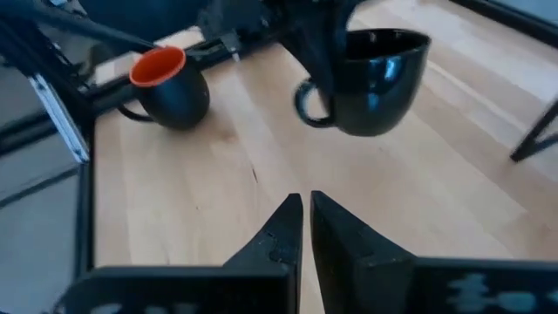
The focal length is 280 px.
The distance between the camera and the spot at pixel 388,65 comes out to 239 millimeters.
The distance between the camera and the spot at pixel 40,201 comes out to 446 millimeters.
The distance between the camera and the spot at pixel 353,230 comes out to 73 millimeters.
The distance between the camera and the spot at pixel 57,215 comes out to 422 millimeters.
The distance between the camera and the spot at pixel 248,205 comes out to 366 millimeters.
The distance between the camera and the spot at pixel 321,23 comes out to 232 millimeters.
